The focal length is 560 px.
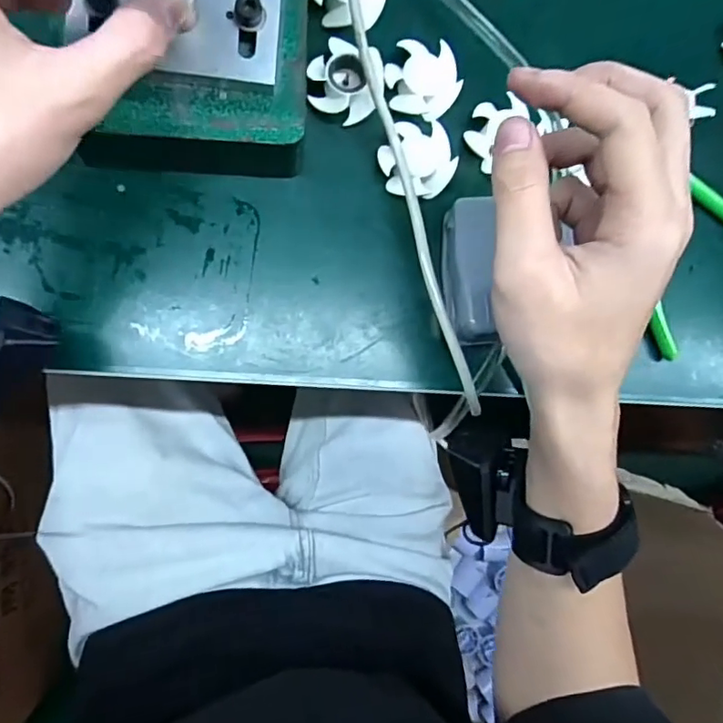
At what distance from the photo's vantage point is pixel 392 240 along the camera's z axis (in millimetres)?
334

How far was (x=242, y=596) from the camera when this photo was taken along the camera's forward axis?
0.49 meters

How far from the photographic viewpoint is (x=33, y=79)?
0.622 feet

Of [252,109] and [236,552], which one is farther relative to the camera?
[236,552]

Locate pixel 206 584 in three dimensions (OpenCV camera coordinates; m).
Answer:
(-0.128, 0.184, 0.455)

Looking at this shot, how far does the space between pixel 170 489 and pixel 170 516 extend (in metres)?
0.02

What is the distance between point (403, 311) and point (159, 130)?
0.533ft

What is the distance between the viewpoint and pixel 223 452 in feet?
1.72

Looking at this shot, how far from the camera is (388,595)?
0.51 m

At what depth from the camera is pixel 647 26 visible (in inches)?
14.36

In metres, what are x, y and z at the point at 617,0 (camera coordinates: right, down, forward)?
(0.167, -0.236, 0.367)

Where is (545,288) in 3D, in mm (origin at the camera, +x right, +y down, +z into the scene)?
(73, -29, 221)

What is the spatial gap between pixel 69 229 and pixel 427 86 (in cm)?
22.1

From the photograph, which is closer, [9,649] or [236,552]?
[236,552]

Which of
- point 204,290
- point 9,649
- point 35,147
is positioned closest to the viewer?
point 35,147

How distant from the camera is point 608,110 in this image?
20.6 centimetres

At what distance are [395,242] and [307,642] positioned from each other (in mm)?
361

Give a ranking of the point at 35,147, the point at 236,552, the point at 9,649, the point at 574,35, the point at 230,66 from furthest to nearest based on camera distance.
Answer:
the point at 9,649, the point at 236,552, the point at 574,35, the point at 230,66, the point at 35,147

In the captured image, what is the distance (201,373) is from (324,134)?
15.9cm

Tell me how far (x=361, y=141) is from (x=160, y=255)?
13.6 centimetres

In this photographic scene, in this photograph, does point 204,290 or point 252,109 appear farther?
point 204,290

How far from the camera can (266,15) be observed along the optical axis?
27.7 cm

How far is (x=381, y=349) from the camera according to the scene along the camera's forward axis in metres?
0.33
